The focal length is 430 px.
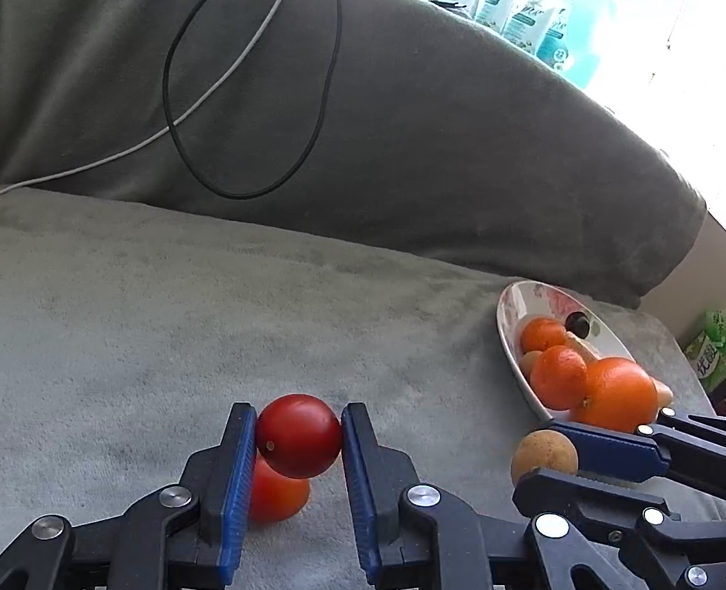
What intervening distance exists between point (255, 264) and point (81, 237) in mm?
116

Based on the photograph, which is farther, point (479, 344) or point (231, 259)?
point (479, 344)

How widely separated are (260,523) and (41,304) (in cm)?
15.8

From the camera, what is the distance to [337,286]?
286mm

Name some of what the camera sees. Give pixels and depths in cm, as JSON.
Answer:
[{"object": "smooth red tomato", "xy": [299, 436], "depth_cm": 11.0}, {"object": "grey cushion", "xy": [66, 345], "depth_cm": 17.0}]

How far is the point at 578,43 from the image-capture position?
59.0cm

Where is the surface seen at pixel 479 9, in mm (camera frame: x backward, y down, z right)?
(-603, -493, 221)

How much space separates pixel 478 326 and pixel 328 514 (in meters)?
0.19

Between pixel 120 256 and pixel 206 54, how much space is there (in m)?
0.14

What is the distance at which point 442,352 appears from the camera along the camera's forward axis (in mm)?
280

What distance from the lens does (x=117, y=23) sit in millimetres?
191

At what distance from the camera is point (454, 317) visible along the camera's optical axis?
0.31 meters

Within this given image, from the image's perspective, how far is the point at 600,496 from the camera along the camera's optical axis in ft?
0.36

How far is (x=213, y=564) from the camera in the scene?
0.203 feet

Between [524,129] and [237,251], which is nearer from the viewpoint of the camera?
[237,251]

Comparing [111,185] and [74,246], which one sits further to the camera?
[111,185]

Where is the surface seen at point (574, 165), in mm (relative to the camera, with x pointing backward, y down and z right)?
(-363, -124, 208)

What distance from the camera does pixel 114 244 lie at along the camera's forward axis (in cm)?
23.0
